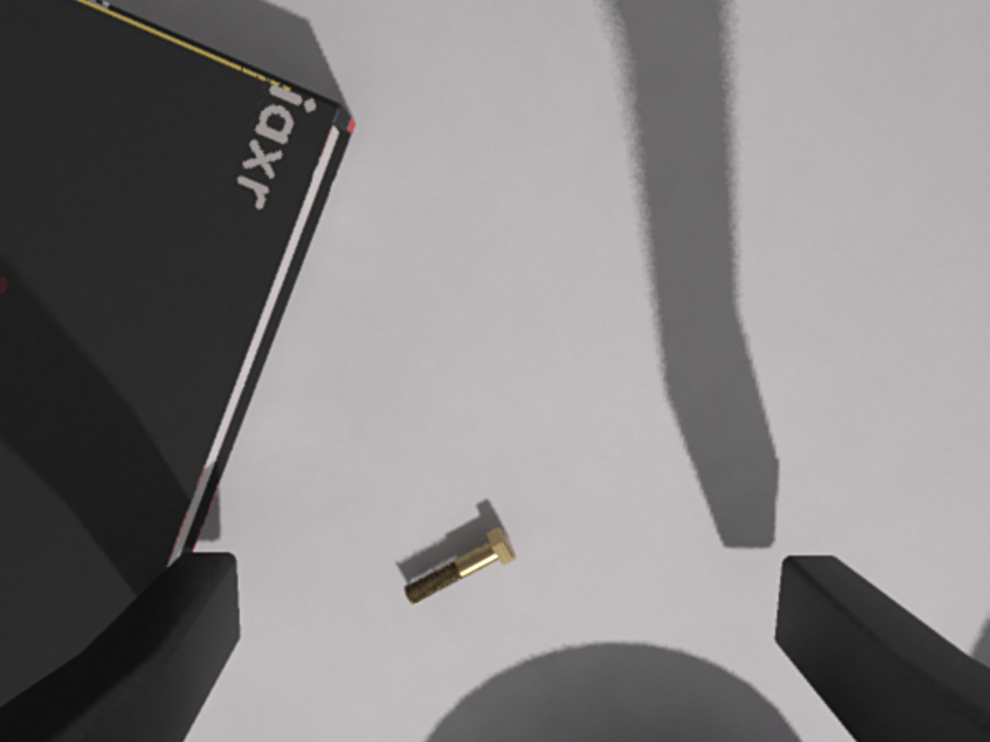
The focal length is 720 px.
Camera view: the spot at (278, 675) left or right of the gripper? Looks like left.
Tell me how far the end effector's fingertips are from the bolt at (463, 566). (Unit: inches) About 0.5 inches.
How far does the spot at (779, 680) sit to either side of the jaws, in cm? Looks like 5.4 centimeters right.
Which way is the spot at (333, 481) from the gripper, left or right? Left.
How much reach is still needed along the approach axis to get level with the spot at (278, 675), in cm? 1.3 centimeters.
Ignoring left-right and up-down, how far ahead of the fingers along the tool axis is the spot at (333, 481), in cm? It's 1.5 centimeters.
